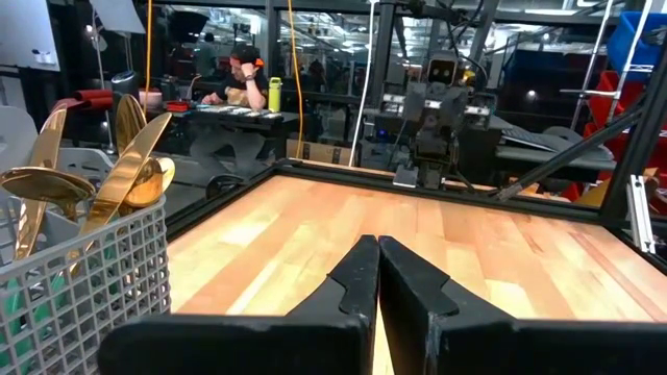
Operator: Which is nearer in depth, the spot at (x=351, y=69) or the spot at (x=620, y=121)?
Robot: the spot at (x=620, y=121)
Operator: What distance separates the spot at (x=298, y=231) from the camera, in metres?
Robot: about 0.533 meters
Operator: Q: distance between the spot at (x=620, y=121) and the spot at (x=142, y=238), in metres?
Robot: about 0.773 meters
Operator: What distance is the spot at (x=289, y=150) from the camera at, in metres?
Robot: about 3.176 meters
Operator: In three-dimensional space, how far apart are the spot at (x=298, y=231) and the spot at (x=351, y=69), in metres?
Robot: about 3.168 meters
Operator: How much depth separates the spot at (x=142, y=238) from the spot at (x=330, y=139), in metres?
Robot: about 3.339 meters
